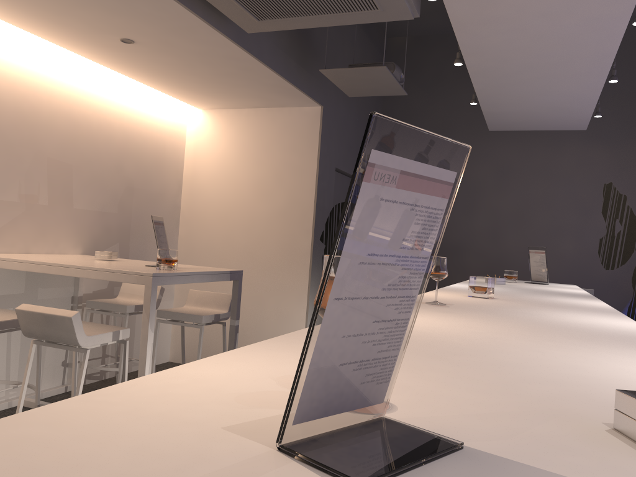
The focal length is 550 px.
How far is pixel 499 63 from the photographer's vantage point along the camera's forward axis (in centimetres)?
367

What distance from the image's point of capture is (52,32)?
145 inches

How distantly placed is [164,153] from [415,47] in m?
3.47

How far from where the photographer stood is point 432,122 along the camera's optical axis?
22.2ft

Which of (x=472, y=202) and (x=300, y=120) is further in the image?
(x=472, y=202)

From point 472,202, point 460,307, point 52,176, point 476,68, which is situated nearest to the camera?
point 460,307

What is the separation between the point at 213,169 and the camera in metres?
5.55

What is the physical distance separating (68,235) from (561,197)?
5083 millimetres

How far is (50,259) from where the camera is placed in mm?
3517

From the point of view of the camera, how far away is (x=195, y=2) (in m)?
3.20

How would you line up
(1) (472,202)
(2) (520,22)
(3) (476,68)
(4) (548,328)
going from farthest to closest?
1. (1) (472,202)
2. (3) (476,68)
3. (2) (520,22)
4. (4) (548,328)

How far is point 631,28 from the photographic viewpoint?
601 centimetres

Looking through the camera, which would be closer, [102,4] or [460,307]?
[460,307]

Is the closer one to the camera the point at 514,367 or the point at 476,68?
the point at 514,367

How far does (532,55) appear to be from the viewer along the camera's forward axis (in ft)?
11.4

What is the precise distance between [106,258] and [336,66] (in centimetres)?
291

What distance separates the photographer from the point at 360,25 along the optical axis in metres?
6.00

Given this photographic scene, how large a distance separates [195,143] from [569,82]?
11.5ft

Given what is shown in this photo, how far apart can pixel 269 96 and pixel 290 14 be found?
5.17ft

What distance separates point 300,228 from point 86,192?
188 centimetres

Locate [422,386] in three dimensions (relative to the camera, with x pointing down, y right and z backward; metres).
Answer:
(0.23, 0.16, -0.86)

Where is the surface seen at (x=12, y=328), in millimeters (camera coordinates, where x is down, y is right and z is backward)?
(527, -1796, -3233)

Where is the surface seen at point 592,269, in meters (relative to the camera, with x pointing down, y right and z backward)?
(0.35, 3.02, -6.06)
